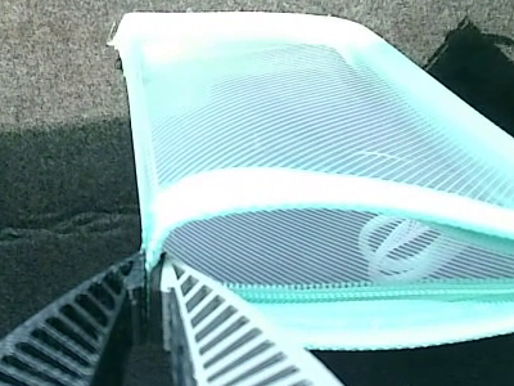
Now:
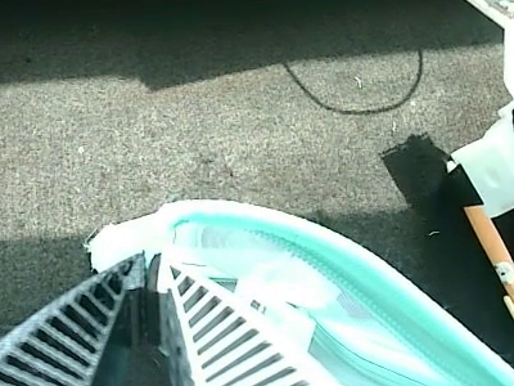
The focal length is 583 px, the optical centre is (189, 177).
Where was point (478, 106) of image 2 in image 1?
out of view
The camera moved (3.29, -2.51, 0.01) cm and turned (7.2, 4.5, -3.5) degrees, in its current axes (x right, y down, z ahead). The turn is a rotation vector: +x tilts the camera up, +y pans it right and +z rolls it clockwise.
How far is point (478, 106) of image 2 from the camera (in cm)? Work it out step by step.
Same point in image 1: out of view, so can't triangulate
Estimated depth ≈ 31.4 cm
